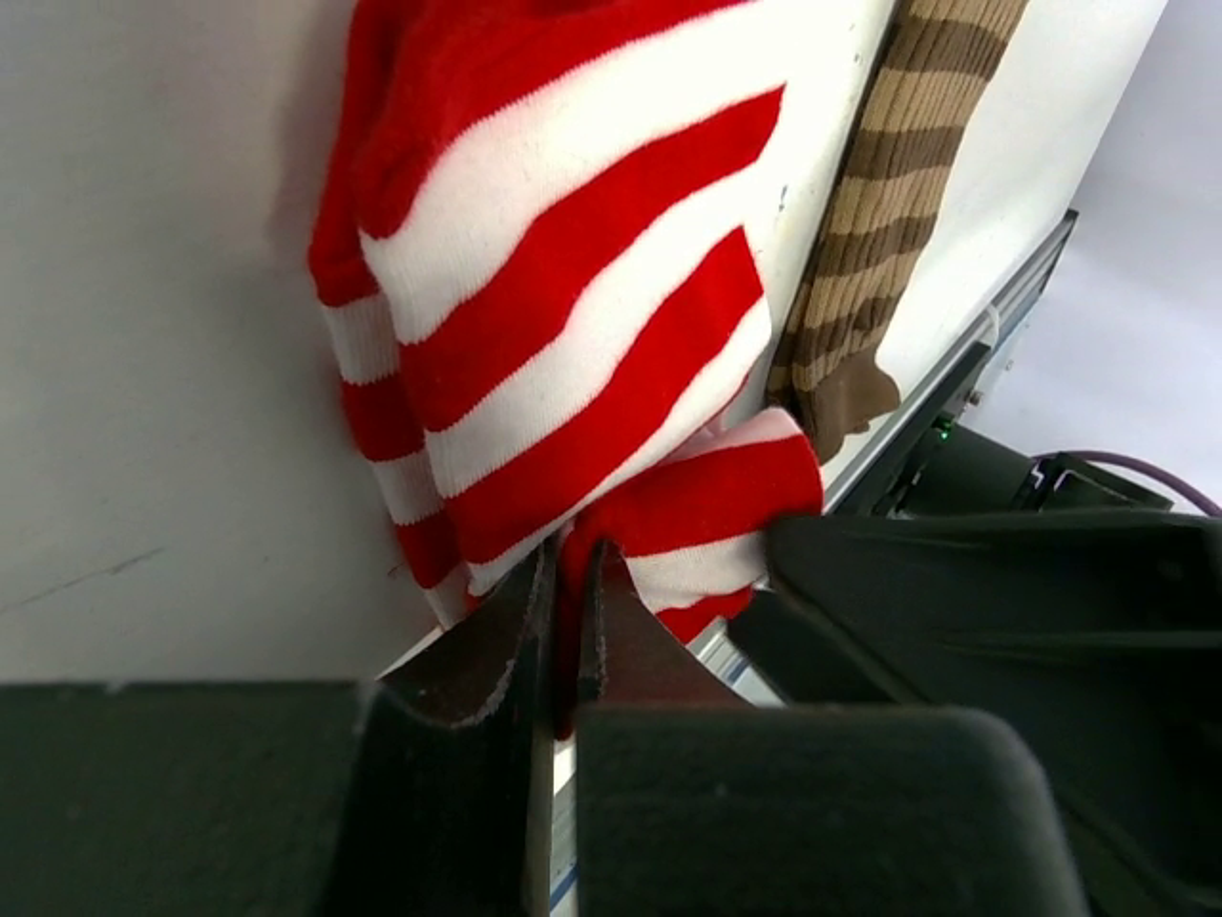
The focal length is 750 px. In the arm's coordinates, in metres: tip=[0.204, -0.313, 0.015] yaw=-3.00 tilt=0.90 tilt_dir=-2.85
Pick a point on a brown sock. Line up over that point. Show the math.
Brown sock: at (944, 52)
Going straight down, the gripper lands at: (542, 528)
Offset right in the image ~ 0.130 m
Offset up in the image ~ 0.065 m
Image right, in the arm's axes = (cos(yaw), sin(yaw)) = (cos(-3.00), sin(-3.00)) = (-0.990, -0.141)
Image up, in the arm's axes = (-sin(yaw), cos(yaw)) = (0.141, -0.990)
Move = offset right * image right + offset up * image up = 0.130 * (-0.990, -0.141) + 0.065 * (0.141, -0.990) = (-0.120, -0.083) m
Target = tip + move = (0.204, -0.313) + (-0.120, -0.083) = (0.084, -0.396) m
Distance to move = sqrt((-0.120)**2 + (-0.083)**2) = 0.146 m
Lined up already (within 0.02 m)? 0.146 >= 0.02, so no
